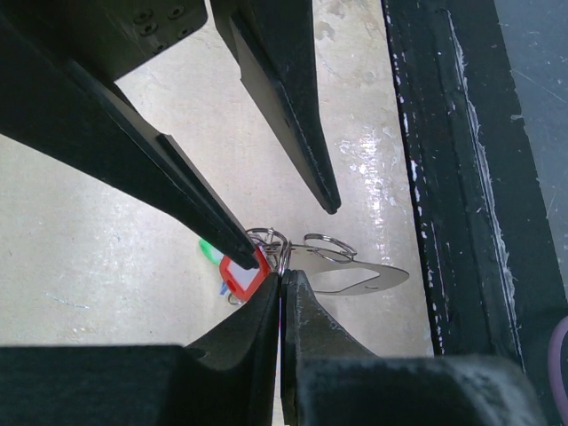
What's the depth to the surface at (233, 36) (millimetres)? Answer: 100 millimetres.
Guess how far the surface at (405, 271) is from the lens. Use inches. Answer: 11.8 inches.
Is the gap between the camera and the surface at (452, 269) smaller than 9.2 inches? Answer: No.
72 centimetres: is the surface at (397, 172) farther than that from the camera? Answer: No.
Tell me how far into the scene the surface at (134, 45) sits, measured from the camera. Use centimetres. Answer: 11.8 centimetres.
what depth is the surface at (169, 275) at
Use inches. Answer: 11.6 inches.
